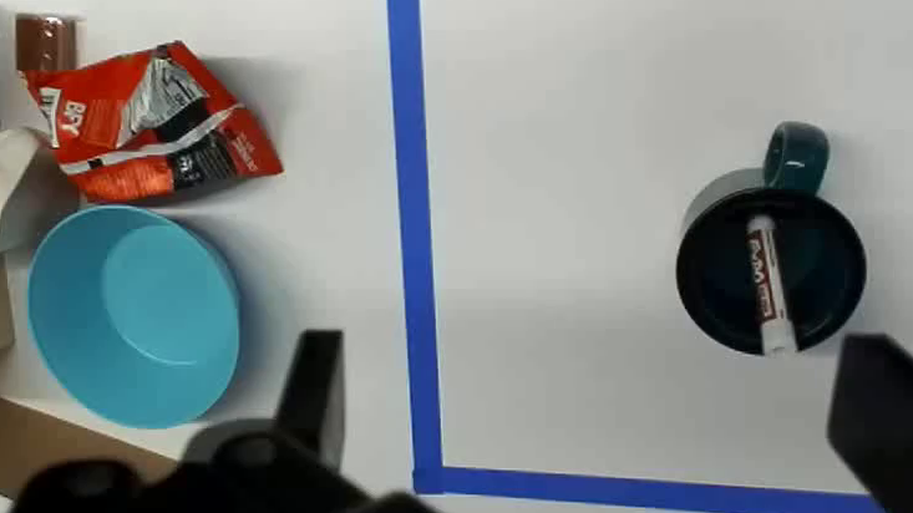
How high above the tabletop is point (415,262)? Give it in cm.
0.0 cm
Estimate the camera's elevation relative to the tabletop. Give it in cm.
63.5 cm
